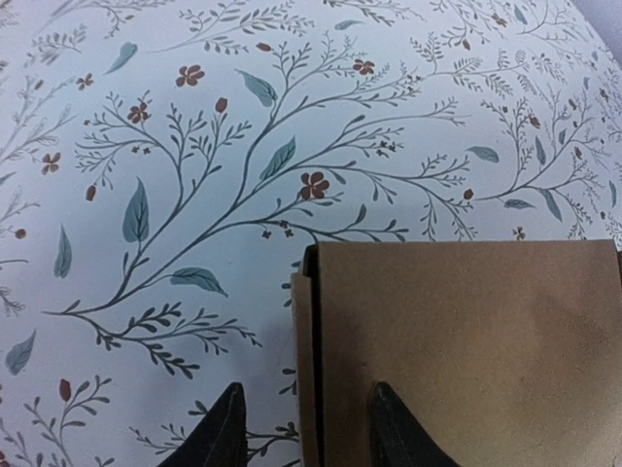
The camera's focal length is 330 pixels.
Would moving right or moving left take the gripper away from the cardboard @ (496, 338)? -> Left
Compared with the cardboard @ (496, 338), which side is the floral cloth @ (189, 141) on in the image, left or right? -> Left
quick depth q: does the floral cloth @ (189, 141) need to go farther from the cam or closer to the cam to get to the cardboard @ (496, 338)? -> Closer
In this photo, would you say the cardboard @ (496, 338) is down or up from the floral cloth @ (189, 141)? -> Down
